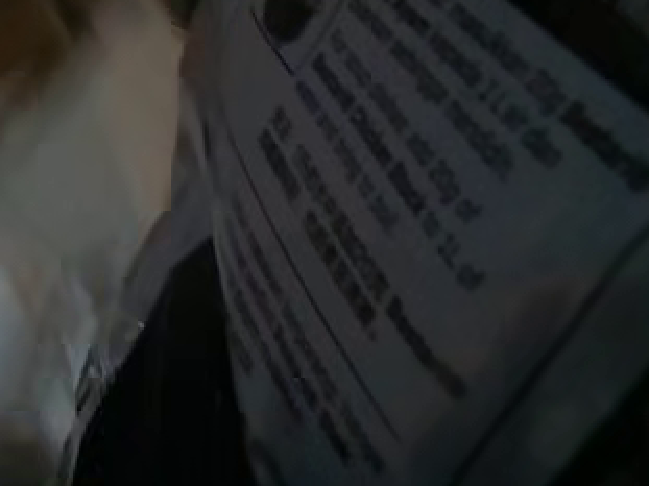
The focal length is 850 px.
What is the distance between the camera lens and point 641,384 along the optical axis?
2.75 inches

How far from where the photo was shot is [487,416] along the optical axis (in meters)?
0.078

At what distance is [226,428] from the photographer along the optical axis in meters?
0.075

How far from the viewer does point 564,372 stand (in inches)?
2.93

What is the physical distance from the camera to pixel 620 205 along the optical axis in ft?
0.241

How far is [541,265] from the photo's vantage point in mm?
77

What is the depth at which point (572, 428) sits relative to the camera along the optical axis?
7.4 centimetres

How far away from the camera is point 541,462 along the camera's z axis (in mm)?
76
